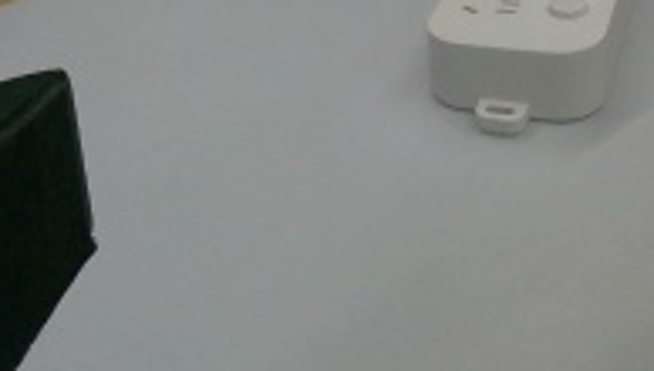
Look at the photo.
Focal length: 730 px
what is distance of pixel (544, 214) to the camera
Approx. 0.239 m
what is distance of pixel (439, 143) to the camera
Approx. 0.275 m
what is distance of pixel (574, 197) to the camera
Approx. 0.241 m
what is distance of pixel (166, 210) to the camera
Approx. 0.278 m
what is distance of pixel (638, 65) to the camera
Approx. 0.284 m
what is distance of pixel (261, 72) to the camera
Approx. 0.336 m
